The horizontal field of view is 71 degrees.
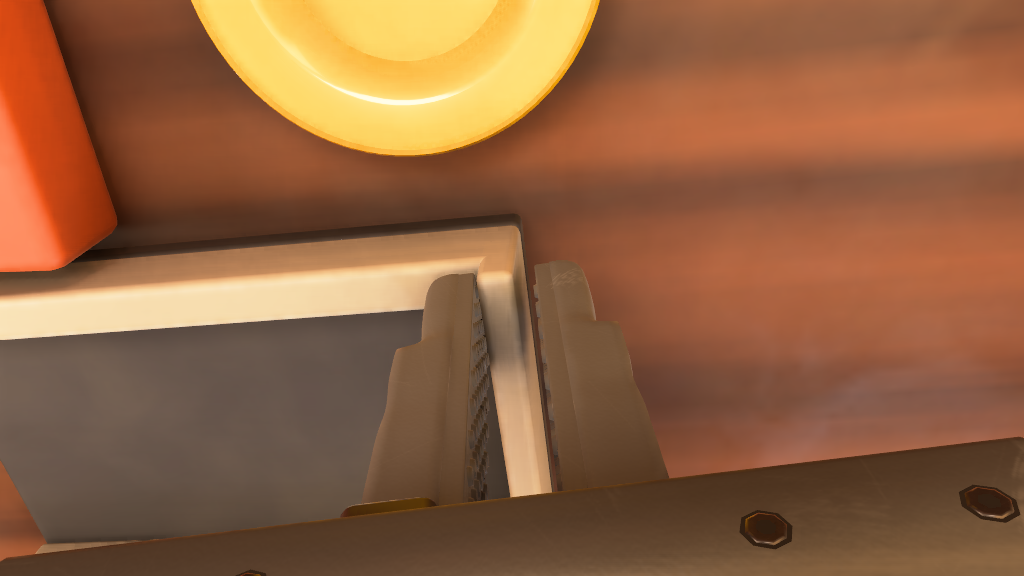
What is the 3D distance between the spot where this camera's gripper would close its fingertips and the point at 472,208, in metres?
0.03

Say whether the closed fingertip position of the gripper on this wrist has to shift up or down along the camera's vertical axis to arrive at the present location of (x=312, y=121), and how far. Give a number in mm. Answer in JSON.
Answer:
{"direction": "up", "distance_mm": 41}

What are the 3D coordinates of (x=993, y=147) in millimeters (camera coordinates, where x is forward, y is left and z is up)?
(167, -112, 33)

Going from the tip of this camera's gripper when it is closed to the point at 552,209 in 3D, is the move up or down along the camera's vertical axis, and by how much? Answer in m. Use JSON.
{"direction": "up", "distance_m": 0.024}

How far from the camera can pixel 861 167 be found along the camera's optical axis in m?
0.17

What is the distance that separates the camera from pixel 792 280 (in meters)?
0.19

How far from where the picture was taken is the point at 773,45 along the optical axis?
160 mm

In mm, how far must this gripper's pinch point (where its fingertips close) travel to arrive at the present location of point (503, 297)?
11

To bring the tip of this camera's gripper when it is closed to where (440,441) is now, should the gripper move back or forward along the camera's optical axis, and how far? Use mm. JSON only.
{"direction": "back", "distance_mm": 58}

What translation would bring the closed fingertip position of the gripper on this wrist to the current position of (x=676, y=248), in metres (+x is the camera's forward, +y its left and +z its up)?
(0.020, -0.042, 0.014)

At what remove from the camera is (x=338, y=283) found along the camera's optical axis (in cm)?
16.3

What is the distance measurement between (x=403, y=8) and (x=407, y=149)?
3.0 cm

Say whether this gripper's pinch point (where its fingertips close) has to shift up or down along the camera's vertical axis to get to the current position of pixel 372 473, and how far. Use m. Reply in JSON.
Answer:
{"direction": "down", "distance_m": 0.022}

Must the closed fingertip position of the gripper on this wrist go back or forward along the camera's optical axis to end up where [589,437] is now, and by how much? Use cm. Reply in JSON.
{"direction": "back", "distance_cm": 6.2}

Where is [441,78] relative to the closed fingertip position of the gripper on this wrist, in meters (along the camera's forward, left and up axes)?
(-0.005, 0.015, 0.050)

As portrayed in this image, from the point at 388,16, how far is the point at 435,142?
29mm

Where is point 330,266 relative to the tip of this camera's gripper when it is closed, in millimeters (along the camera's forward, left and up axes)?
(1, 41, 9)

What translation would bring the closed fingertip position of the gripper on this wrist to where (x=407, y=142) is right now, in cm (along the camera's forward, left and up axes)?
(-0.1, 2.3, 3.7)

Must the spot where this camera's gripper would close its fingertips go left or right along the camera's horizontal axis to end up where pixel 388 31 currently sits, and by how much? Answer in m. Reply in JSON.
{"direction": "left", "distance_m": 0.027}

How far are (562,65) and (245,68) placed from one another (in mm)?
69
